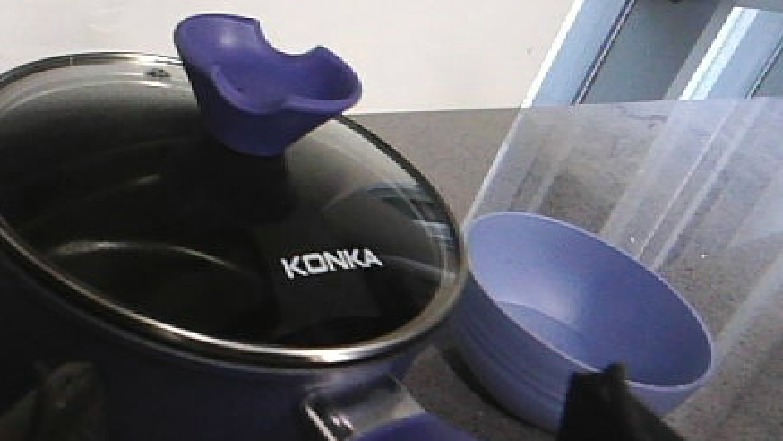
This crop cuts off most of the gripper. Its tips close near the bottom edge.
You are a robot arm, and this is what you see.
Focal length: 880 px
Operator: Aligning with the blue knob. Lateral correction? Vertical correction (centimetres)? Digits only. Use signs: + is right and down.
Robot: -2.1, -0.4
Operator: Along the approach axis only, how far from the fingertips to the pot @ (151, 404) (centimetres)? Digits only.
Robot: 10.1
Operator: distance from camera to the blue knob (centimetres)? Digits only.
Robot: 27.6
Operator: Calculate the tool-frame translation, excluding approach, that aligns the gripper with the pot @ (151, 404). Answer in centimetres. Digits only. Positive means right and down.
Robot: -4.8, 6.5
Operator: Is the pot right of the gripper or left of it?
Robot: left
